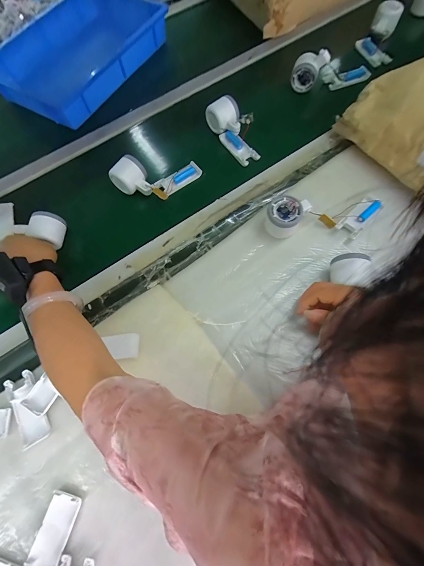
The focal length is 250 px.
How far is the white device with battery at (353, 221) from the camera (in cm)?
44.5
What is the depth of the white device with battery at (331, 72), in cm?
60.2
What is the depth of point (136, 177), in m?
0.487
